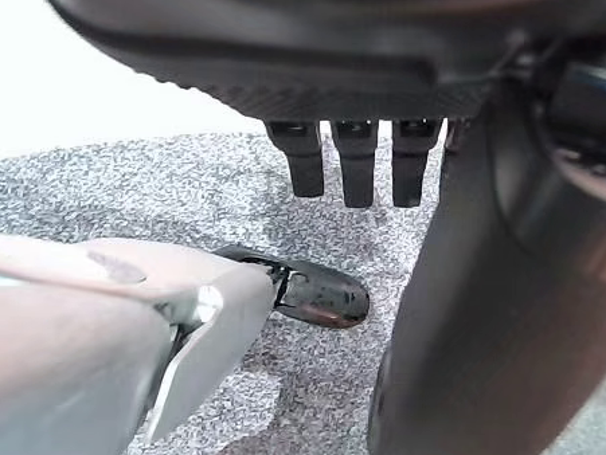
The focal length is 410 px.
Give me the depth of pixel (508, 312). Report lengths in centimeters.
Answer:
5.7 centimeters.
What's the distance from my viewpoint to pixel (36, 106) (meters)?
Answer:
0.487 meters.
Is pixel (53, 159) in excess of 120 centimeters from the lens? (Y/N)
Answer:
N.
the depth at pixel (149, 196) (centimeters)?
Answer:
47.9 centimeters.
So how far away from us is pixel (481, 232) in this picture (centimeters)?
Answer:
5.7 centimeters.
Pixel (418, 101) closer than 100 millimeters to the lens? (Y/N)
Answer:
Y.
